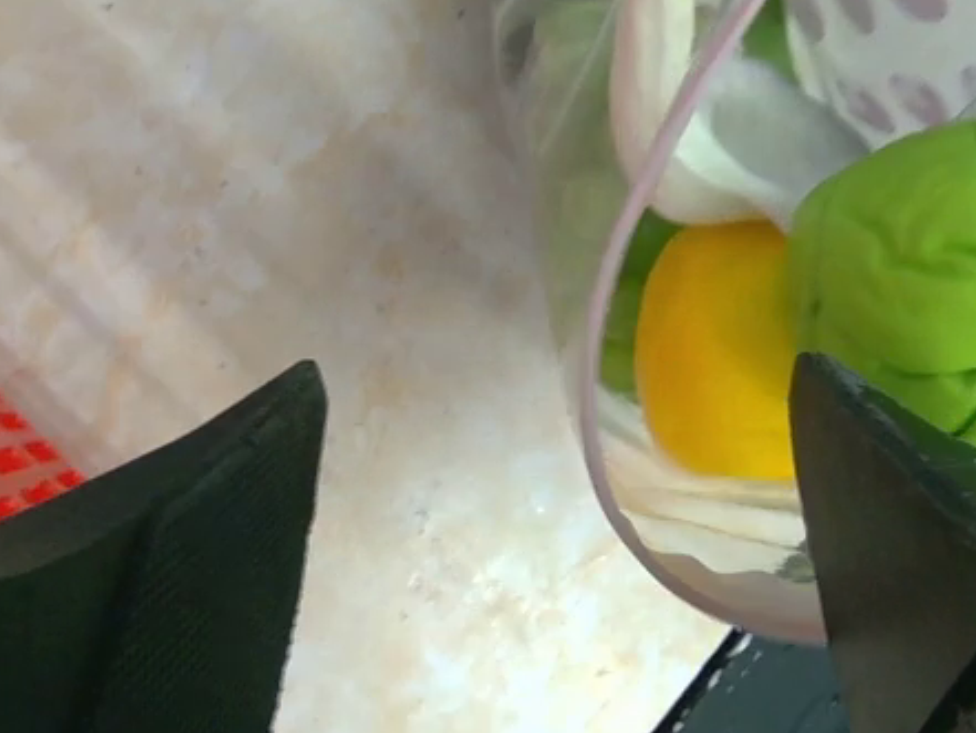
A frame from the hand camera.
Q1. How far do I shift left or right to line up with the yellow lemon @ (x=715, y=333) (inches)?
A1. The left-right offset of the yellow lemon @ (x=715, y=333) with respect to the end effector is 1.1 inches right.

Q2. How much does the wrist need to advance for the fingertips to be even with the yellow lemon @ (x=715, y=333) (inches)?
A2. Ignoring sideways offset, the yellow lemon @ (x=715, y=333) is ahead of the fingertips along the gripper's pointing direction by 0.9 inches.

